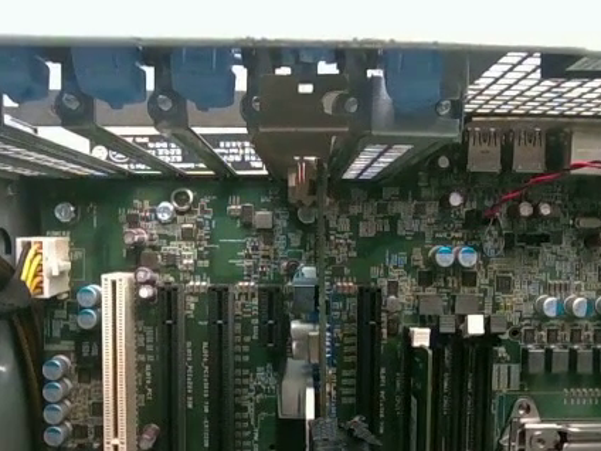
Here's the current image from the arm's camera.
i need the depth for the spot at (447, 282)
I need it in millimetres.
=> Roughly 232 millimetres.
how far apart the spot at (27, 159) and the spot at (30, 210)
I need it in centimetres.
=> Somewhere around 6.5 centimetres.
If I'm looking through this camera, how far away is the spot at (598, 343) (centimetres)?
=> Depth: 23.1 centimetres.
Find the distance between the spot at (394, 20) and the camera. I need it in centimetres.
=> The spot at (394, 20) sits about 8.3 centimetres away.
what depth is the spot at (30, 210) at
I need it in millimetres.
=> Looks like 232 millimetres.
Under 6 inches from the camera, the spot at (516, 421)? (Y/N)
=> N
